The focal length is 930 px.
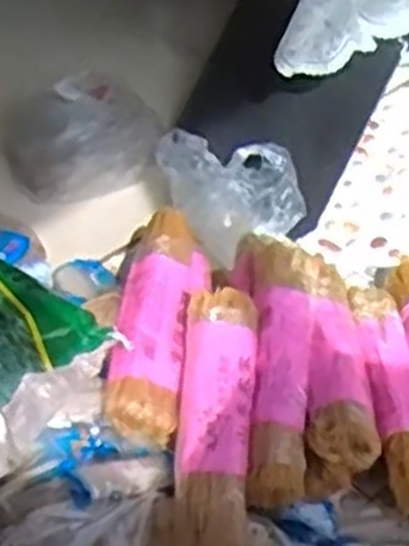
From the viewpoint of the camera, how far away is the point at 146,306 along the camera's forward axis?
47.78 inches

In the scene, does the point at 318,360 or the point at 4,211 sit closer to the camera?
the point at 318,360

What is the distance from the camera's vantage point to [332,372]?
3.688 feet

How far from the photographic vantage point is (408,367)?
1218 mm

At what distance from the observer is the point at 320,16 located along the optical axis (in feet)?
4.653

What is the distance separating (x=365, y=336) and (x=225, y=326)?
0.683 ft

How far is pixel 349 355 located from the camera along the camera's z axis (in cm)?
119.9

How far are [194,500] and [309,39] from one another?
763 millimetres

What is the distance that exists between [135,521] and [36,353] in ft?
0.724

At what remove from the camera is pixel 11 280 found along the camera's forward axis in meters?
1.138

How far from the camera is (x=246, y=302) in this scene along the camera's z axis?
3.902ft

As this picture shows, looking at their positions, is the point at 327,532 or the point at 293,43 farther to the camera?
the point at 293,43

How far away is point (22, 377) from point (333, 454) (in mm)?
372

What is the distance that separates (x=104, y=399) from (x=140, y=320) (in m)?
0.126

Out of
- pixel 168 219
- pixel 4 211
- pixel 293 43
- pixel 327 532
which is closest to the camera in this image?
pixel 327 532

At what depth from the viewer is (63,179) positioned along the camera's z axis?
1.602m

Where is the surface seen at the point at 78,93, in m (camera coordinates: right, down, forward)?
(-0.222, -0.317, 1.726)

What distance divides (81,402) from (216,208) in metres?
0.437

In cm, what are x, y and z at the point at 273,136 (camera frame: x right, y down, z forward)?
(11.6, -22.4, 156.3)

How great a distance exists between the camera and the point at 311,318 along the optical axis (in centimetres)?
120.3

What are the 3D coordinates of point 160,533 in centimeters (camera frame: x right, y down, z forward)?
(-5.1, 29.9, 105.2)

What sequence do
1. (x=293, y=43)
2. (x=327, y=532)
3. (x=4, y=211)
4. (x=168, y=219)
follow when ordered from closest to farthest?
(x=327, y=532) → (x=168, y=219) → (x=293, y=43) → (x=4, y=211)
